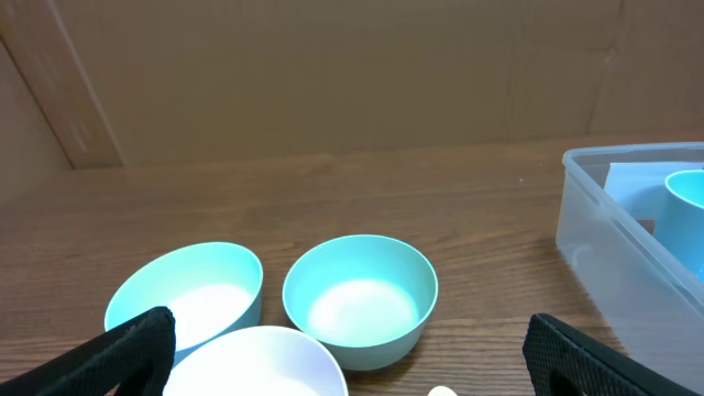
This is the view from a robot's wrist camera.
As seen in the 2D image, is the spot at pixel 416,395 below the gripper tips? Yes.
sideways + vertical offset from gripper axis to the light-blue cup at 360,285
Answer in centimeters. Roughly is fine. It's 1 centimeter right and 15 centimeters down in the gripper's frame.
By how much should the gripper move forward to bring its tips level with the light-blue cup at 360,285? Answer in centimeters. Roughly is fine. Something like 19 centimeters.
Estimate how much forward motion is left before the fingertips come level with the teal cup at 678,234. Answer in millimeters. About 172 millimeters along the axis.
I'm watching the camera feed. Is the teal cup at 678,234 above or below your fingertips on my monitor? The teal cup at 678,234 appears above the fingertips in the picture.
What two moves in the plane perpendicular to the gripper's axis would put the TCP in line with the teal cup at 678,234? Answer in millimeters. Aligning the claw with the teal cup at 678,234 in the gripper's own frame takes 260 millimeters right and 78 millimeters down.
